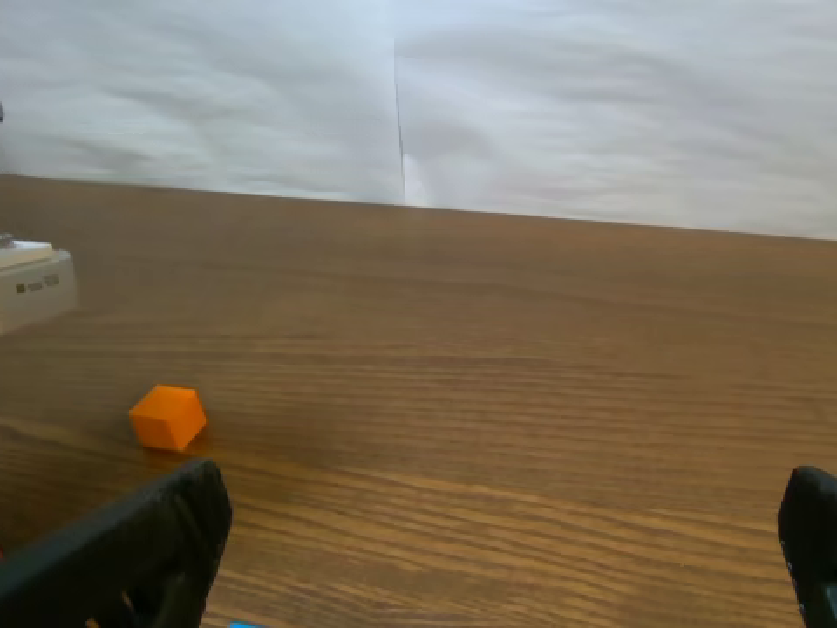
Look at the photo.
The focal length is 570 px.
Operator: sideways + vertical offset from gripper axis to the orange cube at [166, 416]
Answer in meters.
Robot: Go 0.200 meters left and 0.132 meters down.
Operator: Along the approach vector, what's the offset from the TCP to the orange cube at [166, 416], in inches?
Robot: 7.4 inches along the approach axis.
